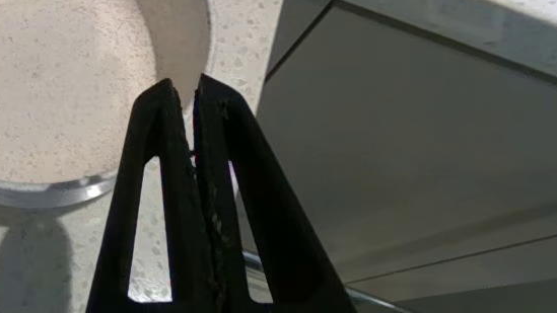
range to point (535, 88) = 40.0 centimetres
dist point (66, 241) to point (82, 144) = 3.6 centimetres
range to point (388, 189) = 60.1 centimetres
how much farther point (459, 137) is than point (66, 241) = 24.9 centimetres
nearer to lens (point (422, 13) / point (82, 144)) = point (82, 144)
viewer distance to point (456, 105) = 43.8 centimetres
